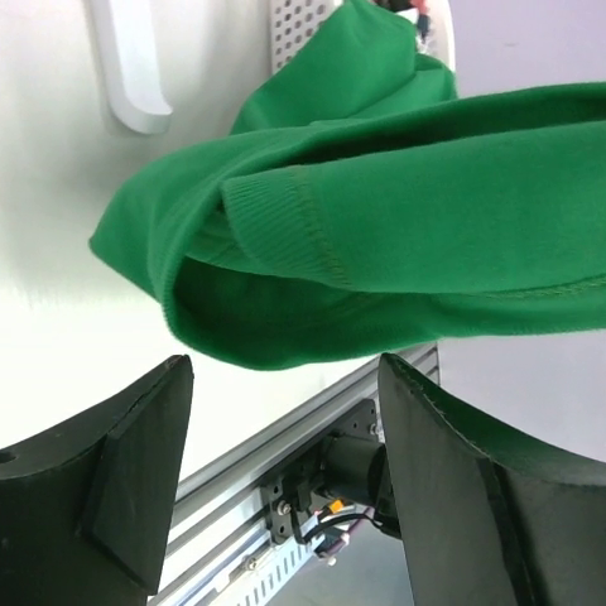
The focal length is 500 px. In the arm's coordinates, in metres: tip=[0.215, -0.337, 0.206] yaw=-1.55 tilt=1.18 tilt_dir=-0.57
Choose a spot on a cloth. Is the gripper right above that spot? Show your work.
Cloth: pixel (373, 213)
Spot straight below the gripper: (5, 342)
Error right in the picture ≈ -0.010 m (as if seen from straight overhead; perspective puts the point's pixel right of the landing spot)
Error up in the picture ≈ 0.040 m
Picture right, in the arm's axes = (cos(yaw), sin(yaw)) = (cos(-1.55), sin(-1.55)) = (0.021, -1.000)
Picture up, in the arm's axes = (-sin(yaw), cos(yaw)) = (1.000, 0.021)
Move = error right × picture right + error up × picture up = -0.010 × (0.021, -1.000) + 0.040 × (1.000, 0.021) = (0.040, 0.011) m
Goal = tip + move = (0.215, -0.337) + (0.040, 0.011) = (0.255, -0.326) m
Length of the move = √(0.040² + 0.011²) = 0.041 m
Lined up (within 0.02 m)? 0.041 ≥ 0.02, so no
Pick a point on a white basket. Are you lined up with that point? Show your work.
White basket: pixel (297, 19)
Spot straight below the gripper: (5, 342)
Error right in the picture ≈ 0.194 m
Error up in the picture ≈ 0.247 m
Picture right, in the arm's axes = (cos(yaw), sin(yaw)) = (cos(-1.55), sin(-1.55)) = (0.021, -1.000)
Picture up, in the arm's axes = (-sin(yaw), cos(yaw)) = (1.000, 0.021)
Move = error right × picture right + error up × picture up = 0.194 × (0.021, -1.000) + 0.247 × (1.000, 0.021) = (0.251, -0.189) m
Goal = tip + move = (0.215, -0.337) + (0.251, -0.189) = (0.466, -0.526) m
Length of the move = √(0.251² + (-0.189)²) = 0.314 m
Lined up (within 0.02 m)? 0.314 ≥ 0.02, so no
